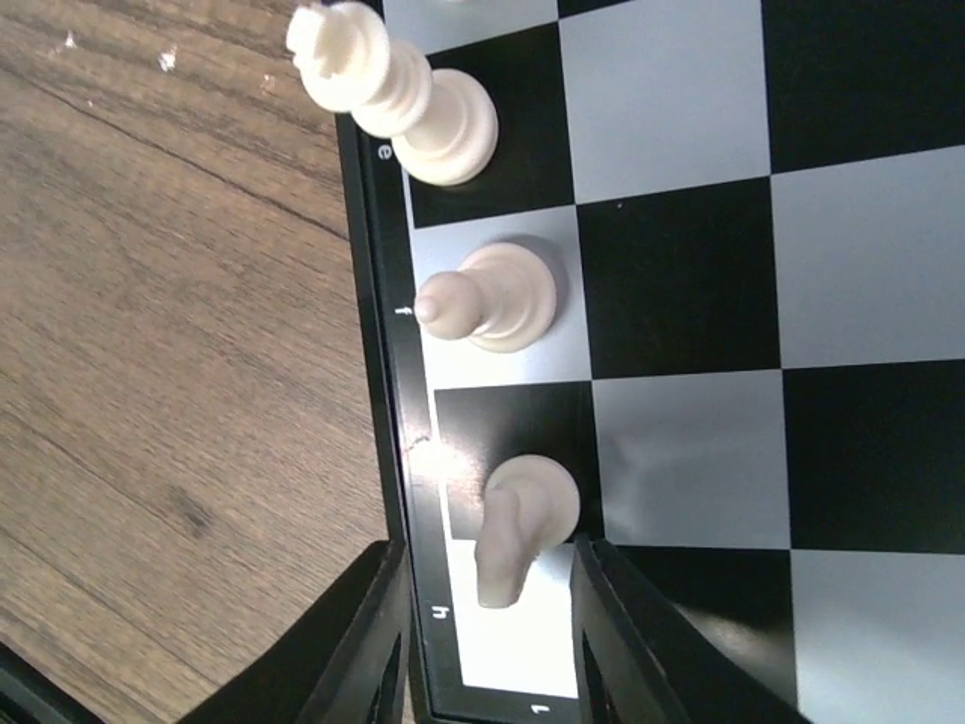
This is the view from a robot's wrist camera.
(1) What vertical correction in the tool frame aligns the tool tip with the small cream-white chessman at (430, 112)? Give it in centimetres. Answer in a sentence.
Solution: Relative to where the jaws point in the wrist view, the small cream-white chessman at (430, 112) is 6.8 cm up.
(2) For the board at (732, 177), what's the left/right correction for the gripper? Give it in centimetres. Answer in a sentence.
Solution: With respect to the gripper tips, the lateral displacement of the board is 3.9 cm to the right.
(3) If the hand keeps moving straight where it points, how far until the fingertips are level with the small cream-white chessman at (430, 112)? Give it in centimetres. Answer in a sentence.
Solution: The gripper's remaining advance to be level with the small cream-white chessman at (430, 112) is 2.8 cm.
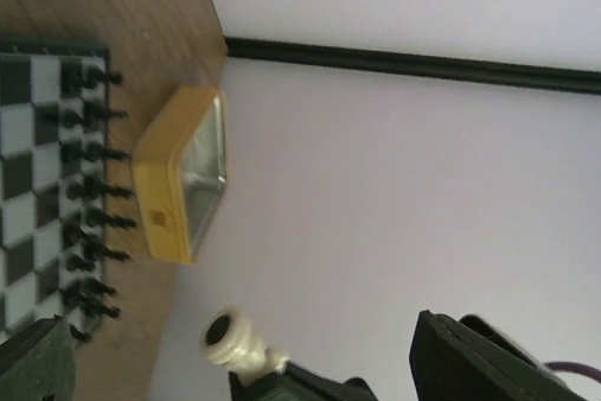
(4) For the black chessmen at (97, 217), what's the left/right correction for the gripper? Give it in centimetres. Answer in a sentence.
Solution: With respect to the gripper tips, the lateral displacement of the black chessmen at (97, 217) is 12.8 cm to the left.
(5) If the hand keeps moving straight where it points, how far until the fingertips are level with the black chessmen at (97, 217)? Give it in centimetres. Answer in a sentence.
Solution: The gripper's remaining advance to be level with the black chessmen at (97, 217) is 28.7 cm.
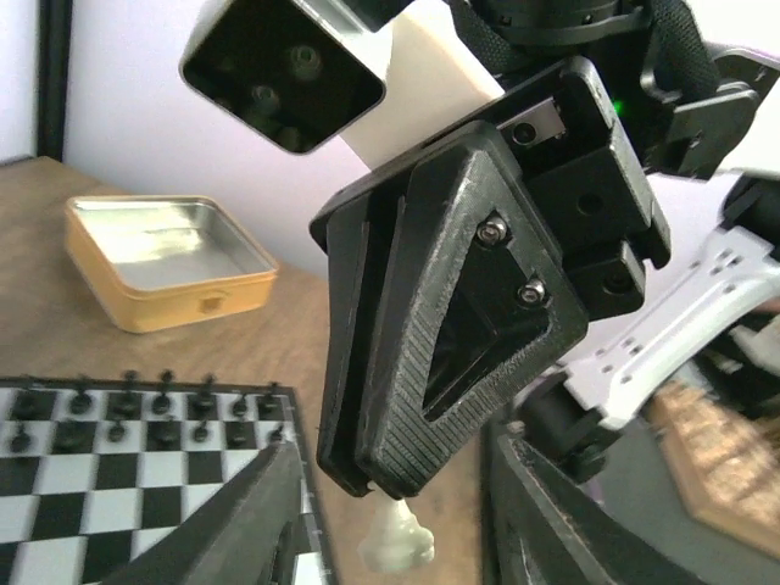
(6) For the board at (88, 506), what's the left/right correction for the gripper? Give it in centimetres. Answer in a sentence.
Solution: With respect to the gripper tips, the lateral displacement of the board at (88, 506) is 21.5 cm to the left.
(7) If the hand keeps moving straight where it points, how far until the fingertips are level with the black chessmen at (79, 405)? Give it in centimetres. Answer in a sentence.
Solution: The gripper's remaining advance to be level with the black chessmen at (79, 405) is 23.6 cm.
